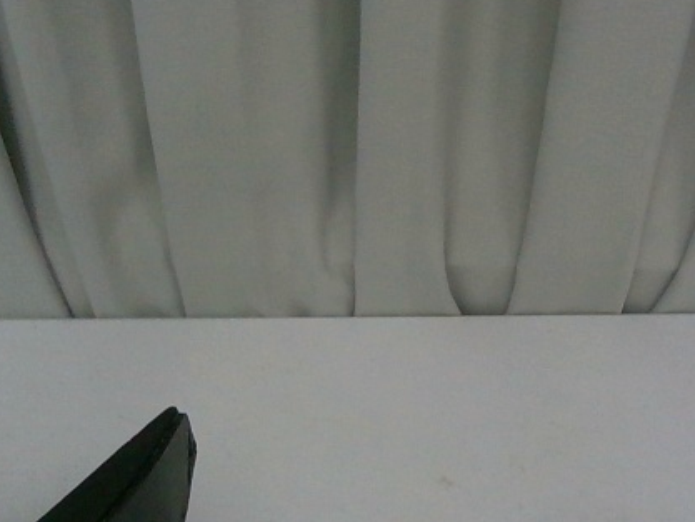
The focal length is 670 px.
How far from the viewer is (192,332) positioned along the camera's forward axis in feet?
1.790

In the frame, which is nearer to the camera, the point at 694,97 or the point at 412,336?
the point at 694,97

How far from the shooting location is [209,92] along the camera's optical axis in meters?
0.431

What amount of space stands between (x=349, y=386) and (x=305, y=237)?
115 millimetres

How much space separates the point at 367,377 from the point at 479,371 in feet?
0.274

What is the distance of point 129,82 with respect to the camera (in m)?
0.451

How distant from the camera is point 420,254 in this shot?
502mm

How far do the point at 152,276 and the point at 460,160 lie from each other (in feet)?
0.860

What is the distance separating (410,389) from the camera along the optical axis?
479 millimetres

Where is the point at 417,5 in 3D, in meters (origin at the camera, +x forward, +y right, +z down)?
(0.388, 0.041, -0.150)

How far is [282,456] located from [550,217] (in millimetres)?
249

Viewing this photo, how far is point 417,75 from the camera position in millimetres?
411

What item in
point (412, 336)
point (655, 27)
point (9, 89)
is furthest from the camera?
point (412, 336)

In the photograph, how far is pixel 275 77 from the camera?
43.1 cm

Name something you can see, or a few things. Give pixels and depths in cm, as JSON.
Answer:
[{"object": "white table", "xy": [394, 407], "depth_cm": 46.2}]

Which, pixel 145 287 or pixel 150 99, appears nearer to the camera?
pixel 150 99

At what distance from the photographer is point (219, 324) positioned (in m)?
0.556

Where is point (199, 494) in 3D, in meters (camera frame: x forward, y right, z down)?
(0.405, -0.090, 0.142)
